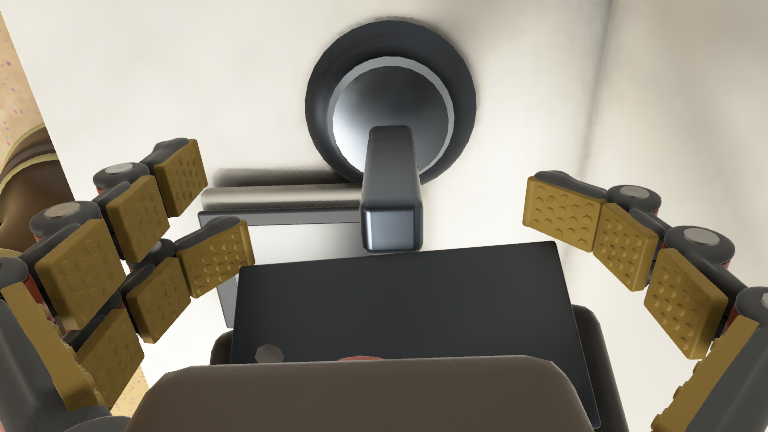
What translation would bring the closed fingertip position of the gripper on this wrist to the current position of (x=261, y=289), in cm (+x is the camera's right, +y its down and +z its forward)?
(-4.1, 3.5, -1.5)

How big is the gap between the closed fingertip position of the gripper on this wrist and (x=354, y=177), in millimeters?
134

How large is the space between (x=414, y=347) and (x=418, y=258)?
30 mm

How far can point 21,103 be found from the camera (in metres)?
1.148

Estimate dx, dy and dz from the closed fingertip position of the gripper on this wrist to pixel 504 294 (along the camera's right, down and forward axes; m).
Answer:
(0.039, 0.036, -0.023)

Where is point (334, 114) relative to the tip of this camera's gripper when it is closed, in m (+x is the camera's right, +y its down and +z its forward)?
(-0.028, -0.049, 0.093)

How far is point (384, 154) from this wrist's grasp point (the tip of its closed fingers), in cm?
2.6

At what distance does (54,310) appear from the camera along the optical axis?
10.3cm

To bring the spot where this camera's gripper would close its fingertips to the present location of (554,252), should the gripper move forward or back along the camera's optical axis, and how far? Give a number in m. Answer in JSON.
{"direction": "back", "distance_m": 0.018}

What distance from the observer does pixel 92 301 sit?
0.104 meters

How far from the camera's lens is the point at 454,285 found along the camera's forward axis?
14.8 centimetres

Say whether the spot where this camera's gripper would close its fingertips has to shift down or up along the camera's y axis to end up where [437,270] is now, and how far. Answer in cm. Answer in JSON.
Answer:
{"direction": "down", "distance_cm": 2.9}

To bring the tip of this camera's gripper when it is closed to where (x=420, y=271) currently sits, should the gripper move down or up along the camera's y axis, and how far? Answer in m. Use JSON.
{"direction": "down", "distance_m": 0.029}

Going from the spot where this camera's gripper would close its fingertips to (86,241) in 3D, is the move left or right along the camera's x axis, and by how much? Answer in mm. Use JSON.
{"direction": "left", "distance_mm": 67}

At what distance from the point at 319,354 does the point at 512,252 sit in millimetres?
71

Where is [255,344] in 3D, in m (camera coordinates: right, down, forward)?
(-0.041, 0.041, 0.145)

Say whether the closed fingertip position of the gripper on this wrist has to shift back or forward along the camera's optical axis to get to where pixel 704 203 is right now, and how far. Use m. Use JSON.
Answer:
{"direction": "forward", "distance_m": 0.019}

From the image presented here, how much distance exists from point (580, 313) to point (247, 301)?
0.109 metres

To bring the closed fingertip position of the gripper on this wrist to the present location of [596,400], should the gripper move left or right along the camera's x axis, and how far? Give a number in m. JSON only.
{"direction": "right", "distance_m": 0.062}

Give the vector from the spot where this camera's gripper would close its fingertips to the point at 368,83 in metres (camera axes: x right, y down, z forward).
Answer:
(-0.008, -0.064, 0.085)
